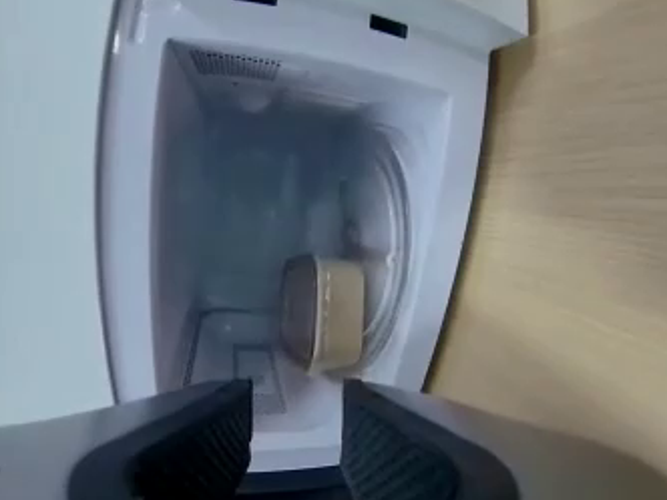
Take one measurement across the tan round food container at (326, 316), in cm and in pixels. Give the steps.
Real span ≈ 10.3 cm
Opposite edges: (317, 372), (328, 260)
Span in pixels = √((328 − 317)² + (372 − 260)²) = 113 px
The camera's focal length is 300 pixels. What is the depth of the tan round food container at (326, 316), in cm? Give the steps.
Depth = focal length × real span / span in pixels = 300 × 10.3 / 113 = 27.3 cm
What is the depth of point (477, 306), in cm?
20.4
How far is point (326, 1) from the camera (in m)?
0.14
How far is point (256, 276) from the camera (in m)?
0.45
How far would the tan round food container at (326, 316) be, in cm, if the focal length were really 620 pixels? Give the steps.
Depth = focal length × real span / span in pixels = 620 × 10.3 / 113 = 56.5 cm
